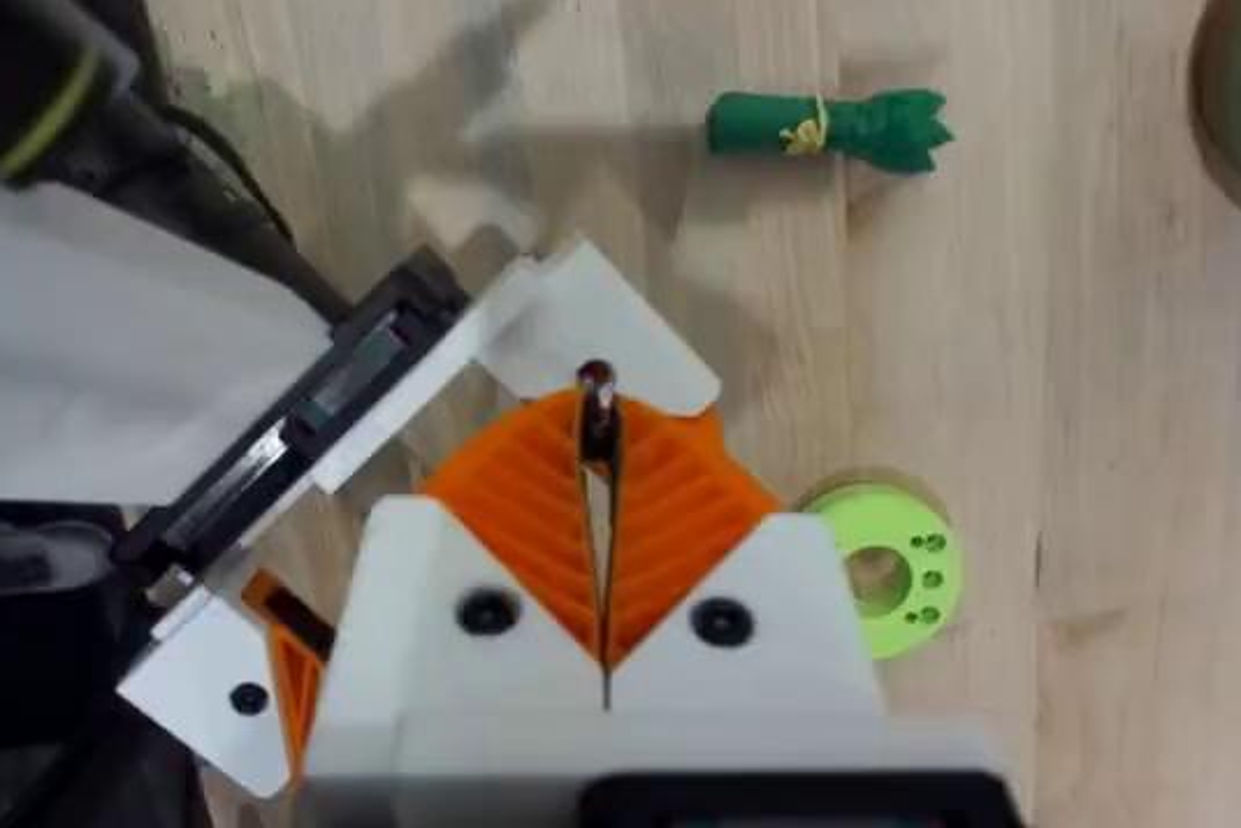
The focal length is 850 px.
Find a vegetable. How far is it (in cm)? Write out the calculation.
Location: (831, 126)
Edges: (706, 134), (952, 131)
Size in the image = √((952 − 706)² + (134 − 131)²) = 246 px
Real size ≈ 9.8 cm
Depth = focal length × real size ÷ size in the image = 850 × 9.8 ÷ 246 = 33.9 cm
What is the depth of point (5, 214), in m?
0.114
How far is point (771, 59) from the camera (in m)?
0.360
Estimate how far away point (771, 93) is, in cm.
36.4
